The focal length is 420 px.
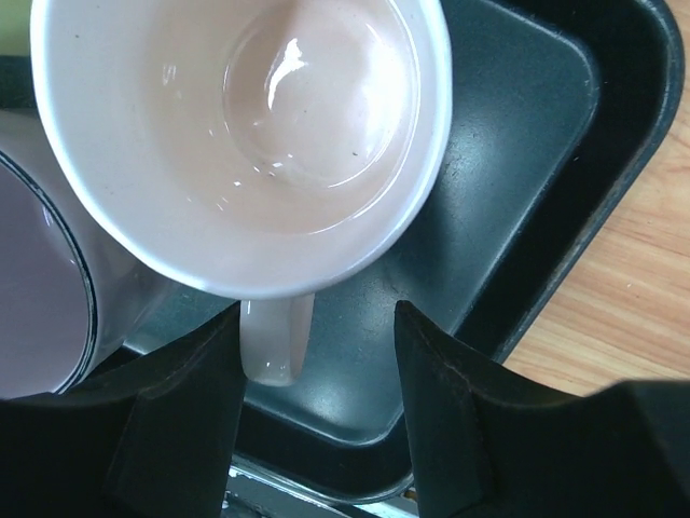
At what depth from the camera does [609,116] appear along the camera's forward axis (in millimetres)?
150

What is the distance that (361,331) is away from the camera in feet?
0.654

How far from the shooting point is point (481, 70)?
155 millimetres

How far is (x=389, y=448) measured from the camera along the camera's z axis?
212mm

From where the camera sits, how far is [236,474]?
0.798ft

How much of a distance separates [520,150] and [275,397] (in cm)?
16.5

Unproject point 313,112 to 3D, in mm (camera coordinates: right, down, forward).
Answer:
(-10, -49, 143)

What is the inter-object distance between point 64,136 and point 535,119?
153 millimetres

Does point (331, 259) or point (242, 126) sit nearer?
point (331, 259)

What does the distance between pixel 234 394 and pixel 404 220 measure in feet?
0.241

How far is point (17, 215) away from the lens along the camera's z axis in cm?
16.4

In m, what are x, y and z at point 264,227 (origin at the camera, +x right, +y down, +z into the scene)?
(-0.021, -0.008, 0.116)

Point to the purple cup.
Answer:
(32, 270)

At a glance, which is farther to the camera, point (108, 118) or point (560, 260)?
point (560, 260)

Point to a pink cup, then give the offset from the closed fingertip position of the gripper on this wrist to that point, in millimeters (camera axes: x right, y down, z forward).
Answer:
(237, 130), offset (-28, -62, -10)

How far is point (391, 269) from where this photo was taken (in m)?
0.187

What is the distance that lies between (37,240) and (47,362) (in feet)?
0.210

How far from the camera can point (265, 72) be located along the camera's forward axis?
139 mm

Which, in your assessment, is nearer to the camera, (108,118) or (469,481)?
(469,481)
